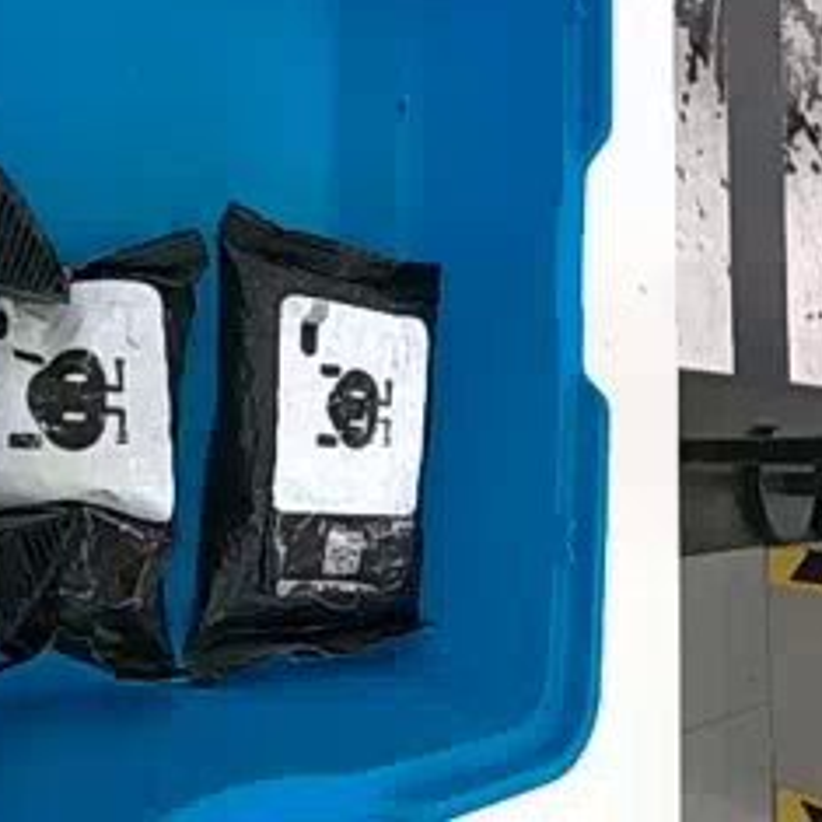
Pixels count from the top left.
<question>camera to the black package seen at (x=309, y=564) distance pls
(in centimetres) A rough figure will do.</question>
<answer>23 centimetres</answer>
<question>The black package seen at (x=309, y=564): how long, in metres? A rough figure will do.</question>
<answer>0.13 metres</answer>
